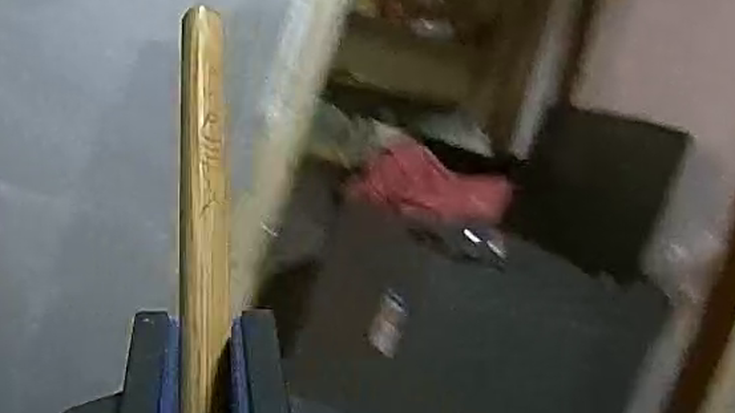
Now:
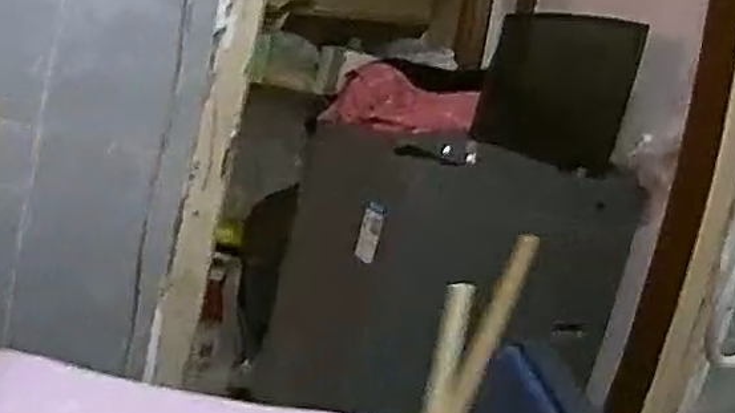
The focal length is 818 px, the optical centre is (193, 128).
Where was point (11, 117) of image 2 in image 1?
[39, 191]
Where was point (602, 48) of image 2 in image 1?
[641, 152]
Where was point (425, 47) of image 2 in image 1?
[458, 126]
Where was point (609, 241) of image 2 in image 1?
[629, 350]
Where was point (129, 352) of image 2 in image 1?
out of view
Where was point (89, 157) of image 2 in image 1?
[116, 240]
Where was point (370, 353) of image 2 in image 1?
out of view
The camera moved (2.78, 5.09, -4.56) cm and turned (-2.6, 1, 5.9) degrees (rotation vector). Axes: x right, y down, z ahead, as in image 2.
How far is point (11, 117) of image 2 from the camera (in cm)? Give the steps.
Same point in image 1: (39, 191)
Lens distortion: small
With the camera's turn undone = (39, 191) rotated by (2.6, -1, -5.9) degrees = (30, 170)
Parallax in y = 170 - 117 = 53 px
Pixels from centre = 170 - 128 = 42 px
Depth = (focal length * move down - pixels from centre * move ahead) / parallax = (818 * 5.09 - 42 * (-4.56)) / 53 = (4163.62 - (-191.52)) / 53 = 4355.14 / 53 = 82.2 cm
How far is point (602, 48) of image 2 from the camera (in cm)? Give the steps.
Same point in image 1: (641, 152)
Lens distortion: too large to triangulate
Estimated depth ≈ 139.7 cm
